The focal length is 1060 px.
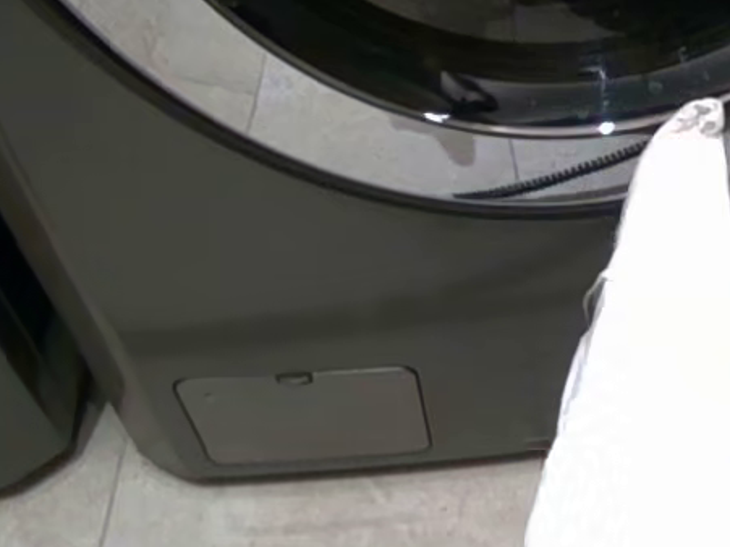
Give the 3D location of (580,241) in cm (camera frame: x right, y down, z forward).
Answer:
(12.9, -1.9, 63.3)

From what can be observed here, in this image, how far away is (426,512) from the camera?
2.712 ft

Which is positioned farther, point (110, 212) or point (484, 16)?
point (110, 212)

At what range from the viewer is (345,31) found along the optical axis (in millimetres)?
532

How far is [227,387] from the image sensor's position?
756mm

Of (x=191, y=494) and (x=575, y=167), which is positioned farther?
(x=191, y=494)

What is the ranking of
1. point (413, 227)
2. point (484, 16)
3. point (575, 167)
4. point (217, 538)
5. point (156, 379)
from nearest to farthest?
1. point (484, 16)
2. point (575, 167)
3. point (413, 227)
4. point (156, 379)
5. point (217, 538)

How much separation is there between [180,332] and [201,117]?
0.19 m

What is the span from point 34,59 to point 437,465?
0.44m

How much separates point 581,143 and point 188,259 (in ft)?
0.79

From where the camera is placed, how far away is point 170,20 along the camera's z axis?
1.695 feet

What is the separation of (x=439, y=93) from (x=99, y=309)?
27.0 centimetres

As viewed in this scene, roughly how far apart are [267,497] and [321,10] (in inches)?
17.46

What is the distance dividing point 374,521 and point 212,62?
1.375 feet

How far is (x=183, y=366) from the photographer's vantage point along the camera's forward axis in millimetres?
741

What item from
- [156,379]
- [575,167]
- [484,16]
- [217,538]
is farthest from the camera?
[217,538]

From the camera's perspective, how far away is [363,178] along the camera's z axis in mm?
588

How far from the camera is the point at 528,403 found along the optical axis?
0.77 m

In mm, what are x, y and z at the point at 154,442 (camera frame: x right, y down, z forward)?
(-144, 120, 832)

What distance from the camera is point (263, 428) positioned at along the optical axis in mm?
793

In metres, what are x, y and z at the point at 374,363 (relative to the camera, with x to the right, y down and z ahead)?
(0.009, 0.059, 0.731)

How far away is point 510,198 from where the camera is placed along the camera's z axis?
1.953 feet
